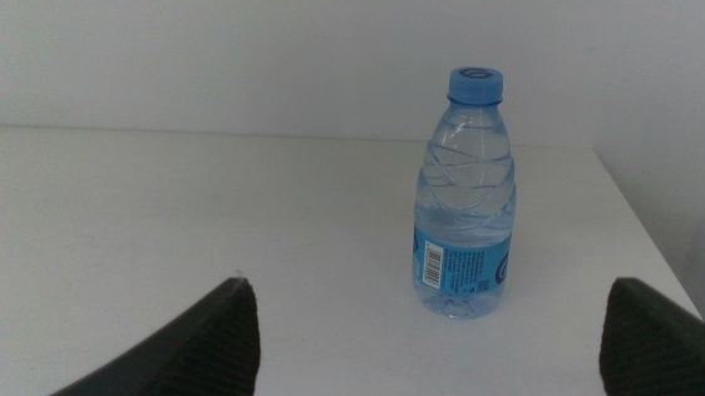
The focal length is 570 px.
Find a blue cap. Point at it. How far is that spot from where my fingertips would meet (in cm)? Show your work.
Where the fingertips would meet: pixel (428, 326), depth ≈ 11.9 cm
Blue cap: pixel (474, 82), depth ≈ 32.6 cm
Ahead = object depth - fingertip depth = 32.6 - 11.9 = 20.7 cm
Right of the fingertips ≈ 3.9 cm
Down from the fingertips ≈ -8.5 cm
Straight-line distance = sqrt(ahead^2 + right^2 + down^2) = sqrt(20.7^2 + 3.9^2 + (-8.5)^2) = 22.7 cm
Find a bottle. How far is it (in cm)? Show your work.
Location: (467, 184)
Edges: (453, 317), (478, 68)
Span in pixels = sqrt((478 - 453)^2 + (317 - 68)^2) = 250 px
True span ≈ 16.4 cm
Distance = focal length * true span / span in pixels = 570 * 16.4 / 250 = 37.4 cm
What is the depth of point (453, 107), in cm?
34.2
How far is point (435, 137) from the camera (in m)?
0.355
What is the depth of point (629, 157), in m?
0.640
